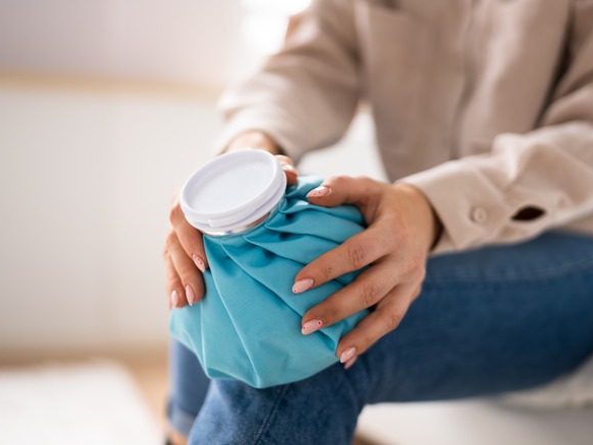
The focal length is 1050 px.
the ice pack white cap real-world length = 3.1 inches
